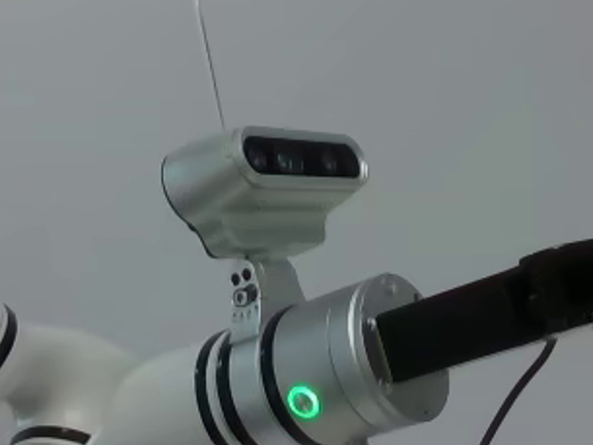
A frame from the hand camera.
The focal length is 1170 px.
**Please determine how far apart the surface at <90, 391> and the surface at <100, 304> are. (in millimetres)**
I get 299 millimetres.

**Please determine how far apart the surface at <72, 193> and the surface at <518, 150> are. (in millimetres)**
I get 319 millimetres.

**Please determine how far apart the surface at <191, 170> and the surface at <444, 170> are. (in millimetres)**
I get 403 millimetres.

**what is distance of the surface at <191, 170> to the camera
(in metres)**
0.470 metres or so.

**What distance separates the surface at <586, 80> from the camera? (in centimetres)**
Around 85.8 centimetres.

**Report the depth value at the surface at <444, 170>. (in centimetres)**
Estimated at 84.4 centimetres.

